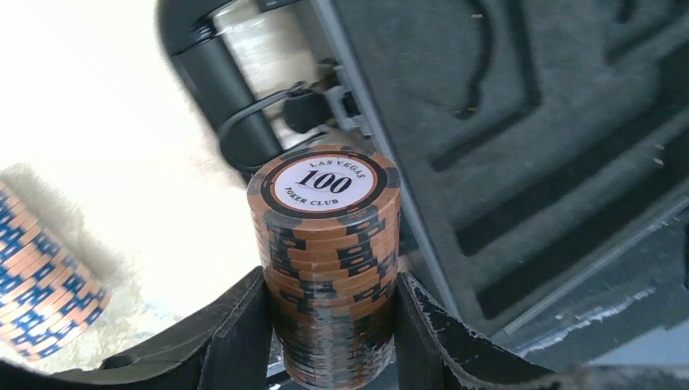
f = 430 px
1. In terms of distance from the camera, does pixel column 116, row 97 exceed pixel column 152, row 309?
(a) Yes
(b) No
(b)
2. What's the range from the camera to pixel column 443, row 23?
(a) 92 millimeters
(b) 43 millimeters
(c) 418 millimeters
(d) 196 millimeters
(d)
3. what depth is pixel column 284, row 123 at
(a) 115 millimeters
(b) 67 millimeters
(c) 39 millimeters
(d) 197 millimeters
(d)
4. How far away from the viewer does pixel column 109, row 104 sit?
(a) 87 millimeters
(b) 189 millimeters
(b)
